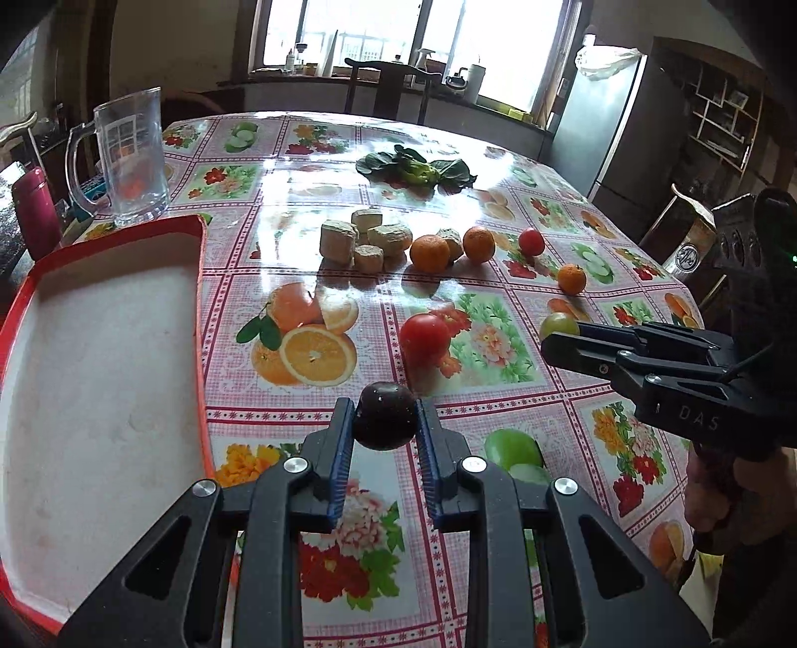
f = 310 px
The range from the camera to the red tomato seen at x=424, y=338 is 7.2 inches.
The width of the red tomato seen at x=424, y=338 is 1.2 inches.
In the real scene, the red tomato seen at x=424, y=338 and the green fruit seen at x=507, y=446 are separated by 3.3 inches, point to point.
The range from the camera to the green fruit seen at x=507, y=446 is 6.5 inches.
